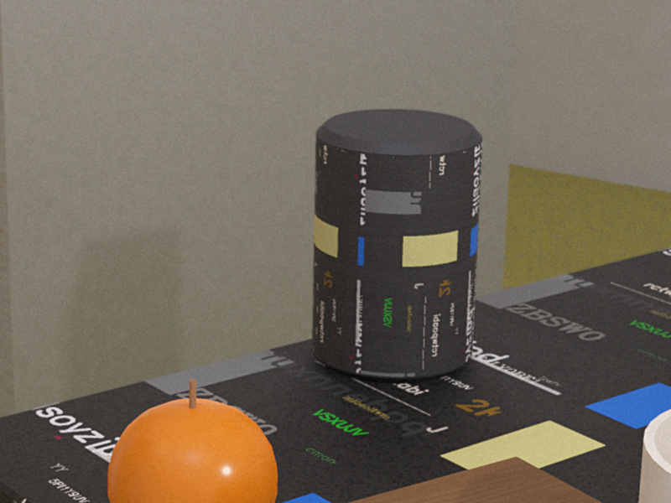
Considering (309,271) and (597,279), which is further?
(309,271)

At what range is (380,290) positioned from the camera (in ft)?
2.585

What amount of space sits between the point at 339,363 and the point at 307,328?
2.670 ft

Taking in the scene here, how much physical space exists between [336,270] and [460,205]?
62 mm

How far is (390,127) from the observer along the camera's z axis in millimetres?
799

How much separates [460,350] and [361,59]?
0.800 meters

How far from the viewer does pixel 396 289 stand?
0.787 metres

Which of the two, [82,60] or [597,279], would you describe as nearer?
[597,279]

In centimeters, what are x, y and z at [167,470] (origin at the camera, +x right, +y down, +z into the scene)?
(-5.7, 7.4, 61.0)

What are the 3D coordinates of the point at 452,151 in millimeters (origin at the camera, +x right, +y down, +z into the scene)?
(50, -43, 776)

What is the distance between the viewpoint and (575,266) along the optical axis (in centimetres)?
297.9

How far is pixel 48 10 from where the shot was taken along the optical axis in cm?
137.5

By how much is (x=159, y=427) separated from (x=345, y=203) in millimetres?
194

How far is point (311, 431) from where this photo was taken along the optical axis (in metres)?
0.752

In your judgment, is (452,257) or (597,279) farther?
(597,279)

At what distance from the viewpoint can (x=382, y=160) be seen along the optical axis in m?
0.771

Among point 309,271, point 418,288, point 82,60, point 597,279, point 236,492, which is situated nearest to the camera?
point 236,492

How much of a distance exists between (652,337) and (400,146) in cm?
18.0

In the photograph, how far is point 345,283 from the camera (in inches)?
31.27

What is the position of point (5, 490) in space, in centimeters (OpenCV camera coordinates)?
(-12.7, 9.2, 69.4)

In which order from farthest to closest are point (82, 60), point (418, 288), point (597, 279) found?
1. point (82, 60)
2. point (597, 279)
3. point (418, 288)

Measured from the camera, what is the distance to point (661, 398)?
2.607ft
